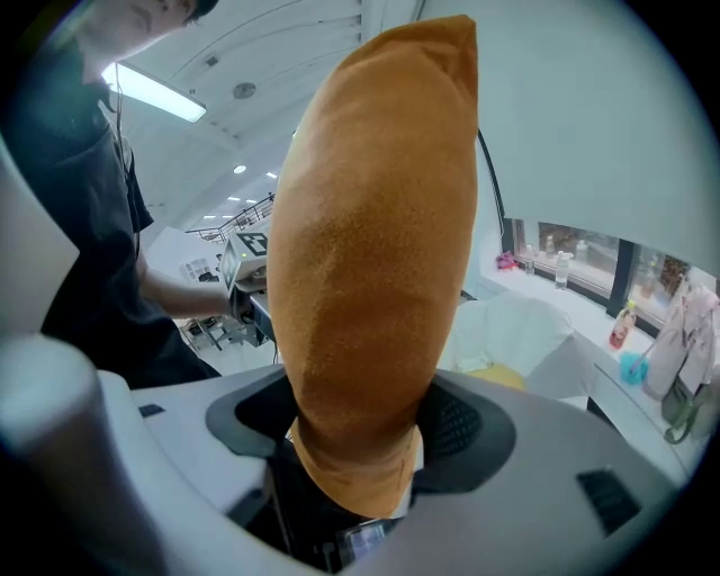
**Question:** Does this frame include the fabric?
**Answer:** yes

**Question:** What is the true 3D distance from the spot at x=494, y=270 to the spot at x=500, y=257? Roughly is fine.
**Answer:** Just about 0.12 m.

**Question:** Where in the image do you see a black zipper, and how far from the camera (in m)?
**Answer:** I don't see the black zipper anywhere in the frame.

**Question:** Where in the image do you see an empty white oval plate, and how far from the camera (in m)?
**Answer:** I don't see an empty white oval plate.

